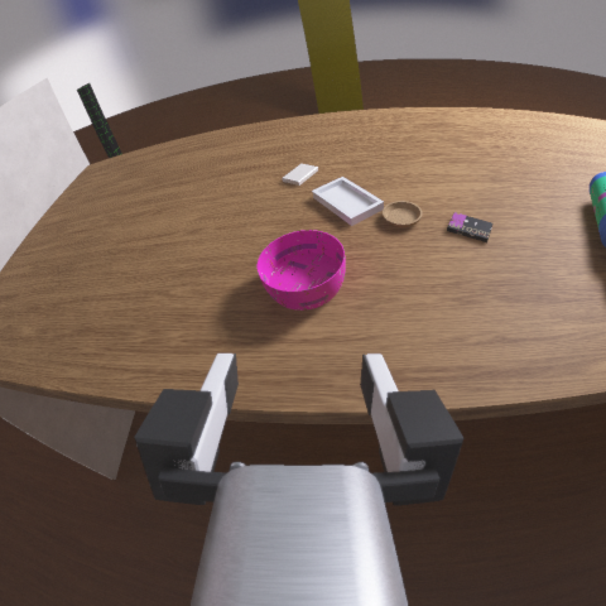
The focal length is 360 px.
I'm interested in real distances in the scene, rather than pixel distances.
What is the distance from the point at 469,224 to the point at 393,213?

111 mm

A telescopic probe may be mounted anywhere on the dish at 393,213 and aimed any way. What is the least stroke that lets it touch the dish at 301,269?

97 mm

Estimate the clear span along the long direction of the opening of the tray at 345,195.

91 mm

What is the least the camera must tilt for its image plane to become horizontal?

42 deg

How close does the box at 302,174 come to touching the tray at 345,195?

50 mm

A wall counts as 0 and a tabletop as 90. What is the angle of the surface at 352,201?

90 deg

